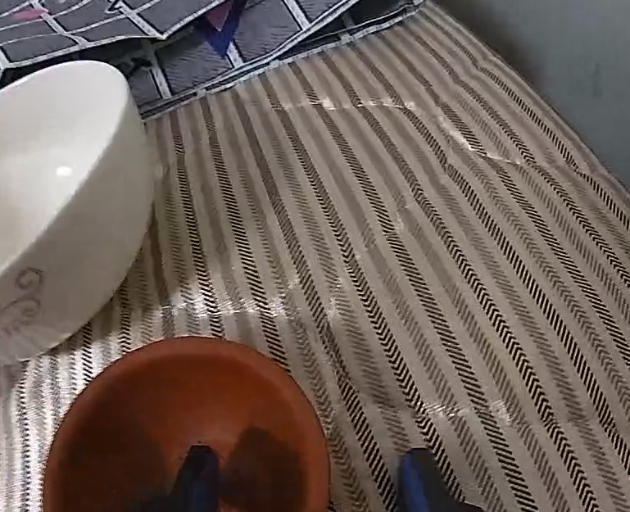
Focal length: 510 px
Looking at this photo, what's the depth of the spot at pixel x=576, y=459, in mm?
112 mm
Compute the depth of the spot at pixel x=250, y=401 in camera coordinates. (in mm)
114 mm
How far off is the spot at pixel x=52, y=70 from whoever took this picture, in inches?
6.8 in
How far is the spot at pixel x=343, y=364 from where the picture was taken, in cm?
14.1 cm
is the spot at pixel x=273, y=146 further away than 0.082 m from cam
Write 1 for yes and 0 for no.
1
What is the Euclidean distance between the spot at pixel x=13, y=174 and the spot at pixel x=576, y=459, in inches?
8.9 in
